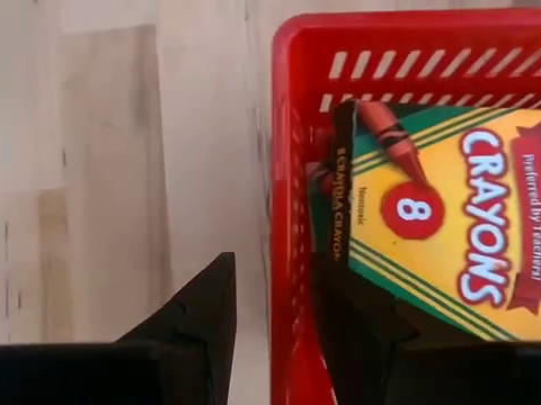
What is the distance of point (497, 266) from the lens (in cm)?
10.7

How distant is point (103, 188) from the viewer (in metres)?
0.15

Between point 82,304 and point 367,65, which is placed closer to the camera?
point 367,65

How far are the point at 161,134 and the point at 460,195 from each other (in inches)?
4.49

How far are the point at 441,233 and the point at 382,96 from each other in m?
0.05

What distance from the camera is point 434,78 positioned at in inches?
4.52

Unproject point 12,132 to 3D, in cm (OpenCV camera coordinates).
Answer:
(-11.4, -3.1, 15.4)

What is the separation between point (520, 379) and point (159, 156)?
0.14m

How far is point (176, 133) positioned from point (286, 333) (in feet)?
0.32

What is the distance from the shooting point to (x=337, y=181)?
0.11 metres

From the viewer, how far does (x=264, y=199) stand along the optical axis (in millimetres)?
152

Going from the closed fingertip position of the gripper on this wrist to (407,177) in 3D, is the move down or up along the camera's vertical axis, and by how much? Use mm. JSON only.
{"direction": "up", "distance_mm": 27}

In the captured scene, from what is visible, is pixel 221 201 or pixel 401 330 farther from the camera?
pixel 221 201

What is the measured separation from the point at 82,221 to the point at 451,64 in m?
0.15

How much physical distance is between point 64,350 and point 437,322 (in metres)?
0.06

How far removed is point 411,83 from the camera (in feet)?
0.38

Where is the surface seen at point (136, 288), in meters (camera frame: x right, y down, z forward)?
(-0.056, 0.036, 0.149)

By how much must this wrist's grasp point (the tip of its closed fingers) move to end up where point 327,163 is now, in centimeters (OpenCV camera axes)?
(1.5, -3.2, 1.2)

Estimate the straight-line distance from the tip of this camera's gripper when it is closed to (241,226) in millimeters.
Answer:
45

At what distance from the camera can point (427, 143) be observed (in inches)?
4.48

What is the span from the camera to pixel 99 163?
6.03 inches

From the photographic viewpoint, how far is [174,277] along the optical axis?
0.15 meters

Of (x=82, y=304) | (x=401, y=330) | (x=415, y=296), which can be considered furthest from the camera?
(x=82, y=304)

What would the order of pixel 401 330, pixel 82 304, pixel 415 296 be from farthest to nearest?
pixel 82 304, pixel 415 296, pixel 401 330

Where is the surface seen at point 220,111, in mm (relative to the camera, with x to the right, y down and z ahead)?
(-22, -39, 155)

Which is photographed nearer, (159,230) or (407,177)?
(407,177)

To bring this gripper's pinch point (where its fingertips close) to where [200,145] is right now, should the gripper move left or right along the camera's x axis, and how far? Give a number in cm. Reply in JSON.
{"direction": "left", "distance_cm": 3.3}
